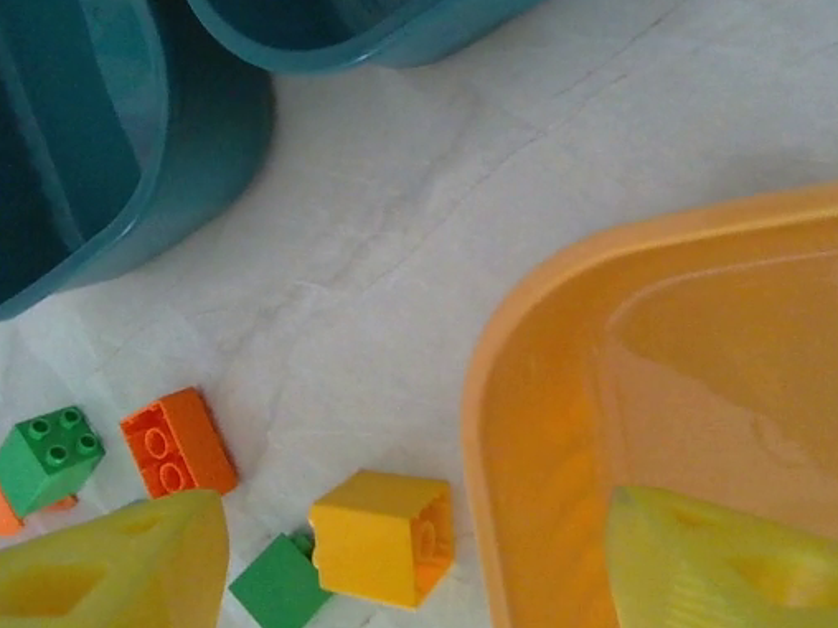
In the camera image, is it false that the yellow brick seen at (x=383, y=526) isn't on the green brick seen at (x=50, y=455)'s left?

no

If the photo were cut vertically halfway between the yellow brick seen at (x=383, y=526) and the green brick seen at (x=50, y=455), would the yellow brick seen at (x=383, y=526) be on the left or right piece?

right

